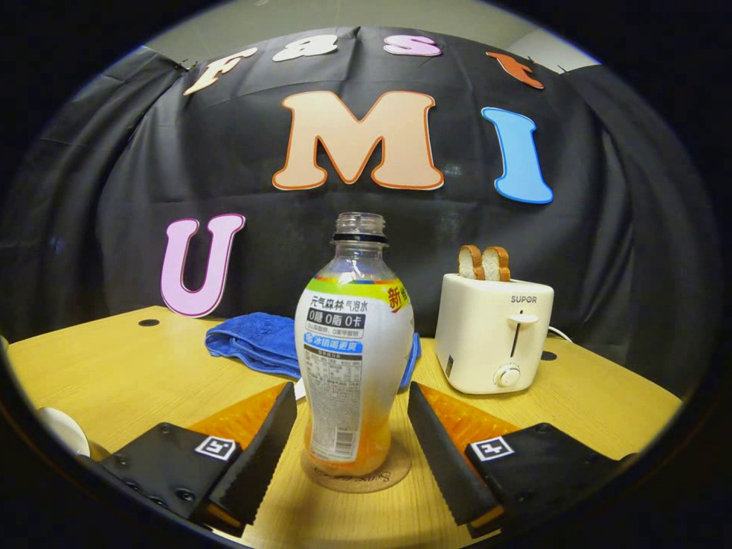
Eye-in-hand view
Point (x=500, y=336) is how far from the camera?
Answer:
Approximately 24.9 cm.
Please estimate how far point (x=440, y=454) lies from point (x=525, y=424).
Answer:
That's roughly 23.2 cm.
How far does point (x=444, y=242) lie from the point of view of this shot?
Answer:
Maybe 49.2 cm.
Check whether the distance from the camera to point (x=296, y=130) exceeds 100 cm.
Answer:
no
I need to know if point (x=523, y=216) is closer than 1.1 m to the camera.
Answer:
yes
